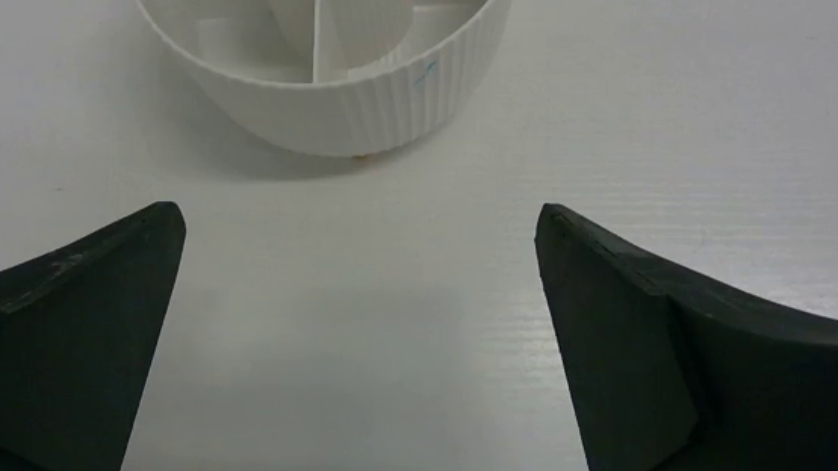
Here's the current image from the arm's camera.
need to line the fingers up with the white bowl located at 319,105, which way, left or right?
Left
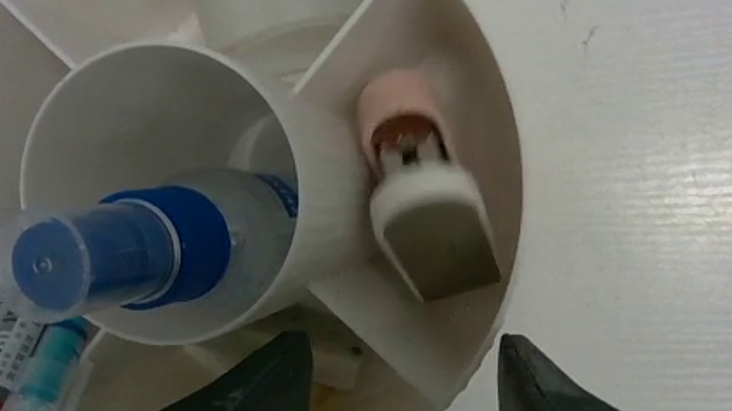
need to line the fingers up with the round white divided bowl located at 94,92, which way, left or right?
Left
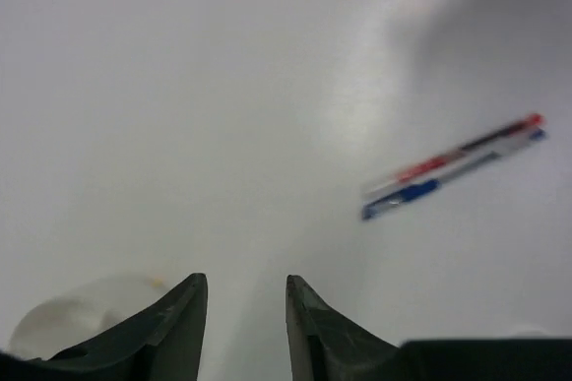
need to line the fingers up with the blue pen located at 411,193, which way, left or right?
Right
